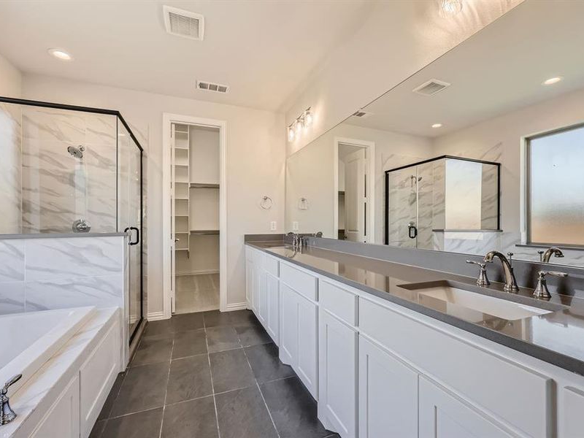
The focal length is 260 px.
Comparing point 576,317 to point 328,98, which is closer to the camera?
point 576,317

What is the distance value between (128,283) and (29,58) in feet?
7.52

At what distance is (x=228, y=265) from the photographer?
3.30m

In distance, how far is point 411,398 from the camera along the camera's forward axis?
86cm

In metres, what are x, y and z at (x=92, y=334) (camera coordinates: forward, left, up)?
(1.49, 1.12, -0.65)

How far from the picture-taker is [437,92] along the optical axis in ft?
4.64

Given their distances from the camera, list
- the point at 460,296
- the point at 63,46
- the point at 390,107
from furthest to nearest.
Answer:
the point at 63,46 > the point at 390,107 > the point at 460,296

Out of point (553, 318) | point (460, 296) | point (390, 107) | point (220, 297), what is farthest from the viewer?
point (220, 297)

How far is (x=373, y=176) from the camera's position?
74.8 inches

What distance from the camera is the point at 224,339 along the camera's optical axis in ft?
8.26

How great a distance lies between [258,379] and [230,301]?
1.53 metres

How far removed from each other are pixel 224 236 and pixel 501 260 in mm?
2799

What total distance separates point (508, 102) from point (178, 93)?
3.13 meters

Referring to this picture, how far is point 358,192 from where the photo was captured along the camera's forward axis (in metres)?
2.09

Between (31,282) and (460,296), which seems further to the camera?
(31,282)

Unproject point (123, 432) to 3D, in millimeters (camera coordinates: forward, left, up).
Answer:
(1420, 904, -1144)

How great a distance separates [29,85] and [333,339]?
3743mm

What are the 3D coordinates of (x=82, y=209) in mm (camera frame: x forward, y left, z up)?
(2511, 1973, 87)

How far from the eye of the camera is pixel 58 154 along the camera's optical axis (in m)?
2.56

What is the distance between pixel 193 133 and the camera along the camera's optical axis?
15.7 feet

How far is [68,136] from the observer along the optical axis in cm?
251

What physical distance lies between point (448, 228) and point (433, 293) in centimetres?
43

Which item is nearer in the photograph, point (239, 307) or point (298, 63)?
point (298, 63)
